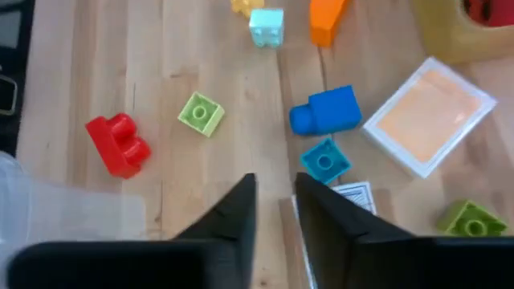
### how about the teal square plastic block at x=267, y=18, up or down from the gripper's centerline in the gripper cam? Tell me briefly.
Should be up.

### Robot, is the blue plastic block at x=329, y=116 under 19 centimeters from your finger tips?
yes

### fingertips to the lime-green plastic block at x=202, y=112, forward component along the gripper's pointing direction only? Tell me briefly.
Approx. 16.0 centimeters.

### 7 centimeters forward along the gripper axis — would that still leave it short of the teal square plastic block at x=267, y=18?
yes

### Left or right: which way must the jaws travel to line up with the lime-green plastic block at x=202, y=112? Tell me briefly.
Left, judging by the image.

